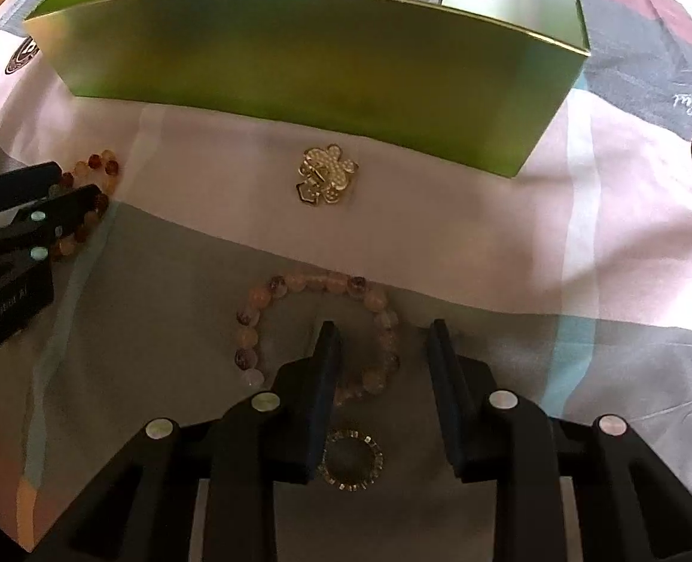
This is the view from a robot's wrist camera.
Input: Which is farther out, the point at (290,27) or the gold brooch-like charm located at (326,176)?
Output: gold brooch-like charm located at (326,176)
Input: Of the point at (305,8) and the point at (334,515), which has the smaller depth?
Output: point at (305,8)
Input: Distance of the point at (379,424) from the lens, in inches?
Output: 4.7
